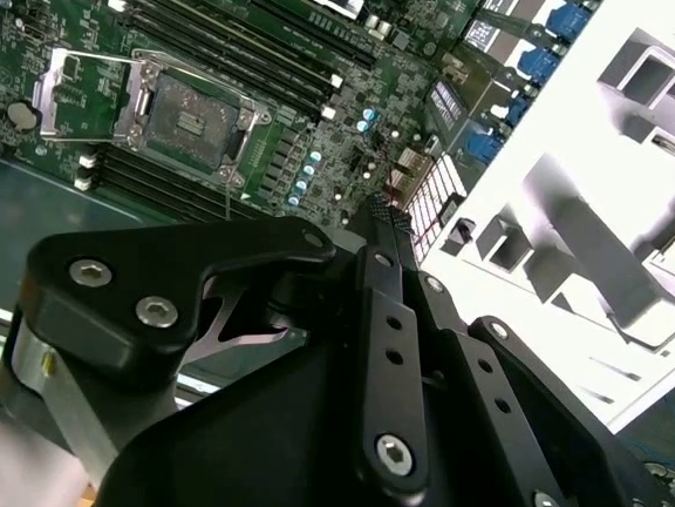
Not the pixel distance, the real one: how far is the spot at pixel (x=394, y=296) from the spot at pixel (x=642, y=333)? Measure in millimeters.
~235 mm

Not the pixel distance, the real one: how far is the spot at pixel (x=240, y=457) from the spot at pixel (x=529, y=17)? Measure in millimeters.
~330 mm

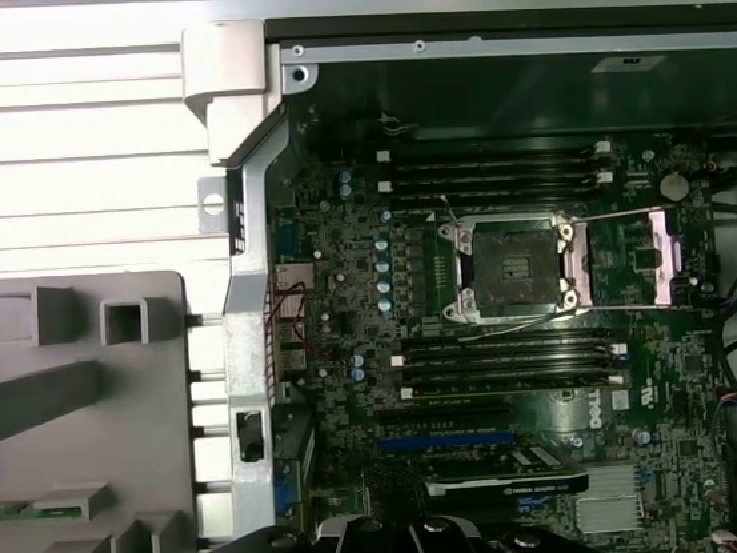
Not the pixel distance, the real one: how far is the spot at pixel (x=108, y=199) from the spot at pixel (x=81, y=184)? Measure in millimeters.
~22 mm

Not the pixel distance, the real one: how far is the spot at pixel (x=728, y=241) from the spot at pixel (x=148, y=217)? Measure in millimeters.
~420 mm

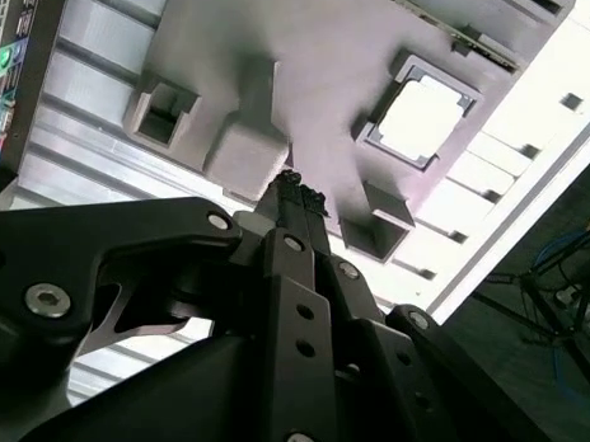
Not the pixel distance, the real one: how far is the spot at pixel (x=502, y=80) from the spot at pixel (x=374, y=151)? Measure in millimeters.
~91 mm

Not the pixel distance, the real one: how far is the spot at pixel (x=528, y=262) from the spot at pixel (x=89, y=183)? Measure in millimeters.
~1342 mm

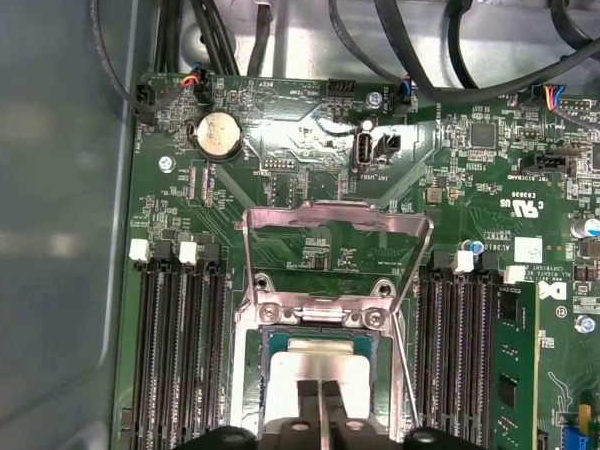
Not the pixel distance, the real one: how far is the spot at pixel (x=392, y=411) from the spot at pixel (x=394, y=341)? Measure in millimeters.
~31 mm

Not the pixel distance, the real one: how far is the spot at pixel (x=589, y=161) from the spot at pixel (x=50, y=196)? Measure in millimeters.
~227 mm

